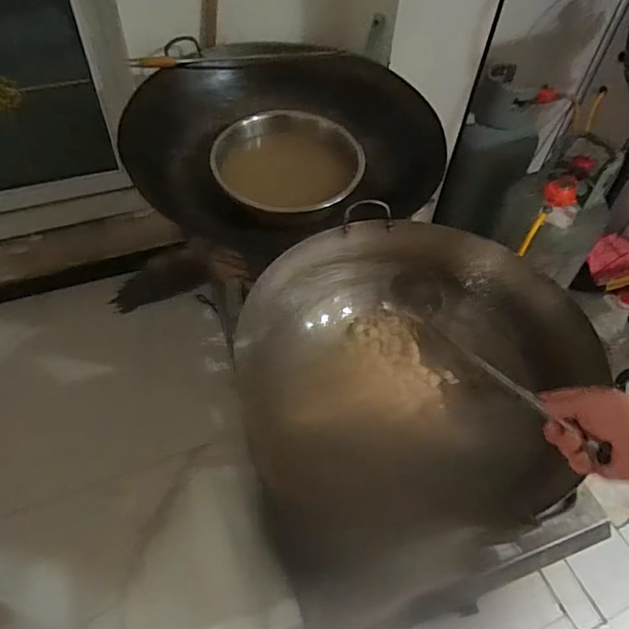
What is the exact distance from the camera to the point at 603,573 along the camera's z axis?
145.0 centimetres

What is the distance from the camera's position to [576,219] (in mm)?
1642

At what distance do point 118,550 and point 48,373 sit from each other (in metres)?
0.739

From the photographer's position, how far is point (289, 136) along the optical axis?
132.9 cm

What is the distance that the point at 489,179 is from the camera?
1.949 meters

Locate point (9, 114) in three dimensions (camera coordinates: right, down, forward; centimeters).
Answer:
(-88.7, -58.1, 150.7)

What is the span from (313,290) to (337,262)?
0.075 metres

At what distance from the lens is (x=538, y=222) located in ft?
4.896

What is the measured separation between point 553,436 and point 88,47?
4.937 feet

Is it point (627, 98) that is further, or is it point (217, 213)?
point (627, 98)

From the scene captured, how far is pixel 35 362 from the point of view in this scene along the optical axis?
182.6 centimetres

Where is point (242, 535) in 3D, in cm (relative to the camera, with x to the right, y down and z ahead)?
(-21.9, 67.6, 158.4)

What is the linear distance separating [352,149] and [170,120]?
462mm

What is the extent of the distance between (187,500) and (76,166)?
1.139 m

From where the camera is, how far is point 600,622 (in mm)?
1422

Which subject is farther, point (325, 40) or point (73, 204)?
point (73, 204)

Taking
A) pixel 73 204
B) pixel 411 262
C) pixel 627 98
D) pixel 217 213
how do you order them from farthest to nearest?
pixel 627 98
pixel 73 204
pixel 217 213
pixel 411 262

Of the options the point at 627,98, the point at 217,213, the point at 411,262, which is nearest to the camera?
the point at 411,262

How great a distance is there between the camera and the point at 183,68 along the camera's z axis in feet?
4.272

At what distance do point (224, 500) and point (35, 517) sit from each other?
51.7 cm

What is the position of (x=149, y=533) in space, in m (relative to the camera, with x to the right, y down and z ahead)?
(-0.468, 0.619, 1.468)

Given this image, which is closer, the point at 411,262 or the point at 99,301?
the point at 411,262

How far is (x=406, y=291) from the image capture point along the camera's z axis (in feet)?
3.448
